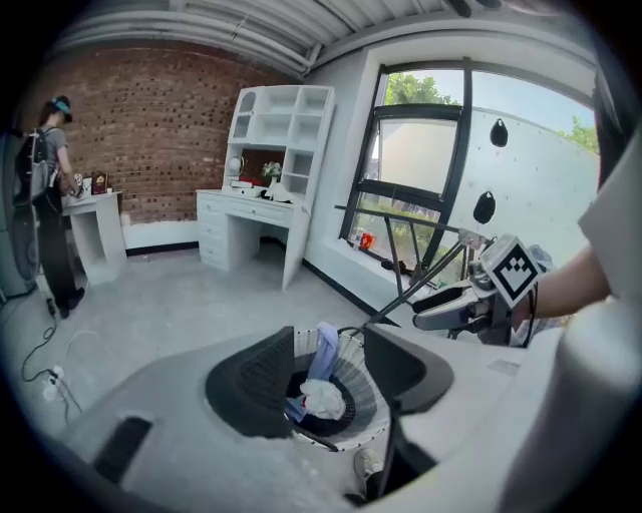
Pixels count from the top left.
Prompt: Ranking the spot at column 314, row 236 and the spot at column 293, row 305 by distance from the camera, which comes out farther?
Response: The spot at column 314, row 236, it's more distant.

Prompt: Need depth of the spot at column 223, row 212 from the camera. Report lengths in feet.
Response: Around 3.7 feet.

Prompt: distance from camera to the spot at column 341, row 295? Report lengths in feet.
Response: It's 4.8 feet away.

